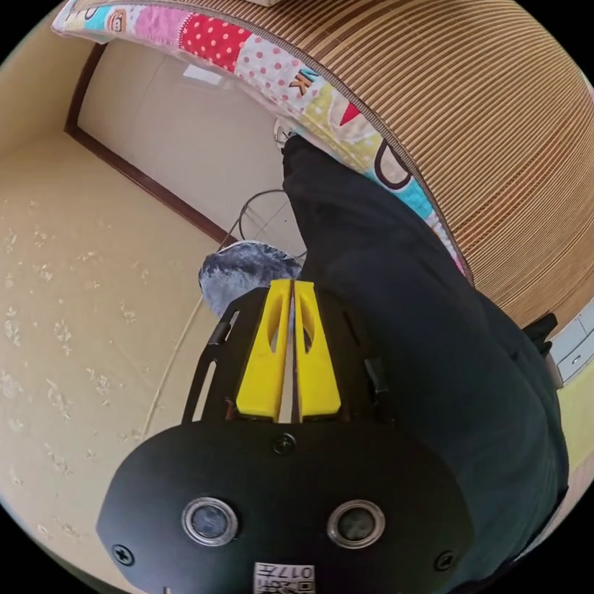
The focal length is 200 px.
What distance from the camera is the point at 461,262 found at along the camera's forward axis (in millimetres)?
468

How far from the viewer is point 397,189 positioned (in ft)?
1.207

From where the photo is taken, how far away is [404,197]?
378 mm

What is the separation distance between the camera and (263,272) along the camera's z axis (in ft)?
2.644

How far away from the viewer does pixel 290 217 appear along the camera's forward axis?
1.360 metres

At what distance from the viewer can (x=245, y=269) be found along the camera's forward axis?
80.7cm

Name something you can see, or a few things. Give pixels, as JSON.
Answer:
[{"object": "thin cable", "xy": [239, 219]}, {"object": "striped bamboo mat", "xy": [491, 128]}, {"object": "black pants", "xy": [405, 308]}]
